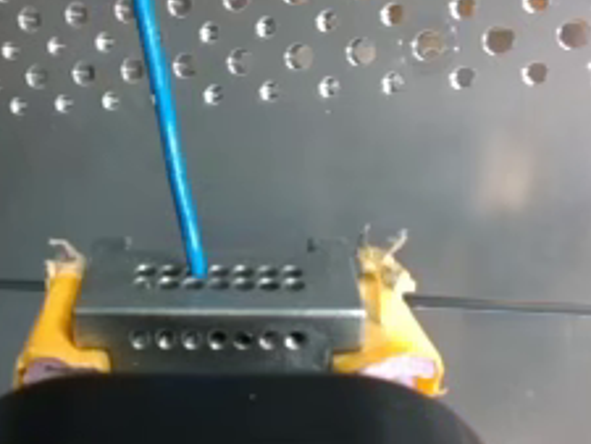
* **distance camera to point <137, 295> (mm):** 118
* **point <487, 308> depth (mm):** 256
* **viewer distance to point <353, 227> (mm):** 262
